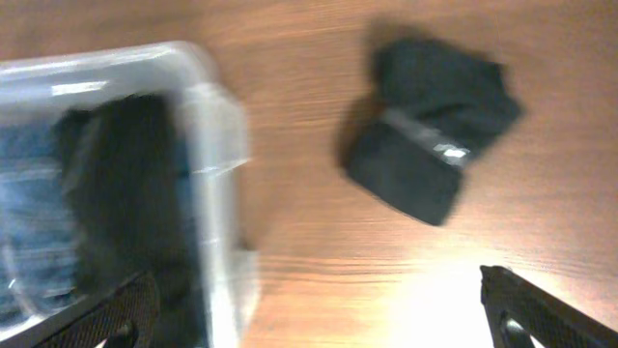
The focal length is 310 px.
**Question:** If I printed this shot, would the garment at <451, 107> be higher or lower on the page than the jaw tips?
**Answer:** In the shot, the garment at <451, 107> appears higher than the jaw tips.

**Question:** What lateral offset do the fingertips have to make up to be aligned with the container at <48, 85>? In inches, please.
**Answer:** About 8 inches left.

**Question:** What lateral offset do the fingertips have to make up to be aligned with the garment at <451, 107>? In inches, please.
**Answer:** About 5 inches right.

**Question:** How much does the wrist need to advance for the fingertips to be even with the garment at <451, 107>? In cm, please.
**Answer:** Close to 20 centimeters.

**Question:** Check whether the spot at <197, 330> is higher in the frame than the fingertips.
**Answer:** Nope.

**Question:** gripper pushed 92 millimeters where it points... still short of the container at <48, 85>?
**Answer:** Yep

